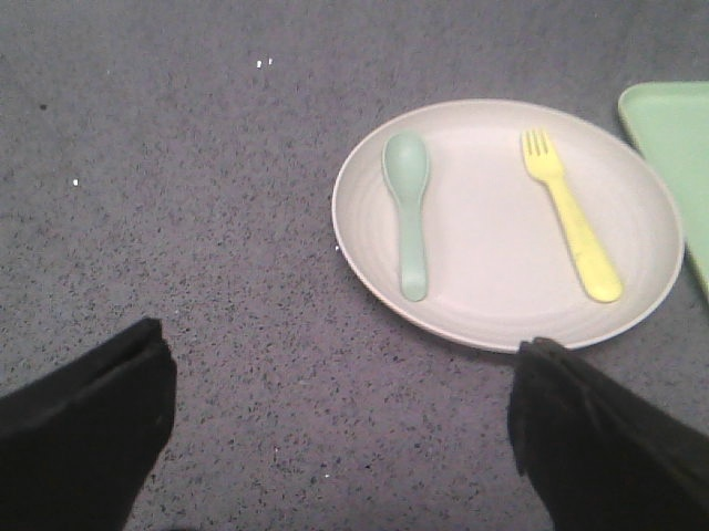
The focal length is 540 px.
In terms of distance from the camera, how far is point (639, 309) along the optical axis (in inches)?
12.45

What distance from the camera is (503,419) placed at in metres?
0.298

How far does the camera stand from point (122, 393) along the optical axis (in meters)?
0.087

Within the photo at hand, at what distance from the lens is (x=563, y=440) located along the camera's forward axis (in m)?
0.089

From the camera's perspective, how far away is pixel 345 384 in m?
0.316

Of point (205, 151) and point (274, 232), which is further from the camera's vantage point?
point (205, 151)

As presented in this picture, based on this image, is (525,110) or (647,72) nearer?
(525,110)

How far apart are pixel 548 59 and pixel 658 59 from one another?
10.0 centimetres

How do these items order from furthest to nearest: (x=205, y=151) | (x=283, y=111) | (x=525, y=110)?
(x=283, y=111), (x=205, y=151), (x=525, y=110)

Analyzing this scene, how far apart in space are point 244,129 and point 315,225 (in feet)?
0.427

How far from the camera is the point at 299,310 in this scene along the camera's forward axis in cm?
35.1

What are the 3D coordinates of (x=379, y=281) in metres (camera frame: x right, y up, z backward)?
(0.015, -0.026, -0.344)

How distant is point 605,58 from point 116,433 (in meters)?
0.548

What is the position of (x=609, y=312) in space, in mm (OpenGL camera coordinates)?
(153, -43, -329)

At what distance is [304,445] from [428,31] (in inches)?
17.12

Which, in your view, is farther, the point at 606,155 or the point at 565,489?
the point at 606,155

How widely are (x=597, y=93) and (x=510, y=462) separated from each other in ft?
1.119

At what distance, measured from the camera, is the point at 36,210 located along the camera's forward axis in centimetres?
41.8

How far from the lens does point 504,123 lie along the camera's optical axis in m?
0.433

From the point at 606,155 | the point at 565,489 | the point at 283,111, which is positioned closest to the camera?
the point at 565,489

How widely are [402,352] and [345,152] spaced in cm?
18.8

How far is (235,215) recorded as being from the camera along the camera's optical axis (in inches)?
16.01

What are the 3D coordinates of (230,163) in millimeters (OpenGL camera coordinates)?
(-101, 64, -443)
